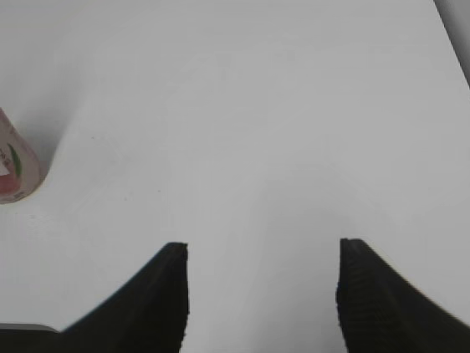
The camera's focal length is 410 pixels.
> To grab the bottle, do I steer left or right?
left
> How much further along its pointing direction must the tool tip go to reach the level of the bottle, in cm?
26.8
